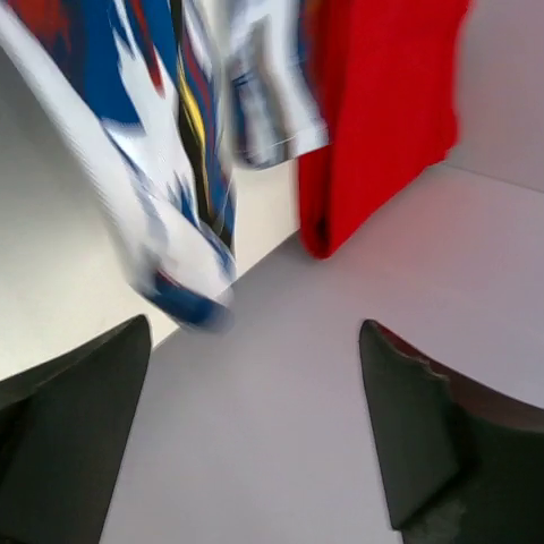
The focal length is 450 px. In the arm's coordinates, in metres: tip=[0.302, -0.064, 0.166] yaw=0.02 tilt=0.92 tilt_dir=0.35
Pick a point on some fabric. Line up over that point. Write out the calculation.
Fabric: pixel (279, 125)
Where the gripper would land: (24, 197)
Offset right in the image ≈ 0.154 m
Offset up in the image ≈ 0.010 m
Image right, in the arm's axes = (cos(yaw), sin(yaw)) = (cos(0.02), sin(0.02)) = (1.000, 0.020)
Image up, in the arm's axes = (-sin(yaw), cos(yaw)) = (-0.020, 1.000)
Move = offset right · image right + offset up · image up = 0.154 · (1.000, 0.020) + 0.010 · (-0.020, 1.000) = (0.154, 0.013) m
Target = tip + move = (0.302, -0.064) + (0.154, 0.013) = (0.456, -0.051) m
Distance to move = √(0.154² + 0.013²) = 0.155 m
Lined up before moving (within 0.02 m)? 0.155 ≥ 0.02, so no
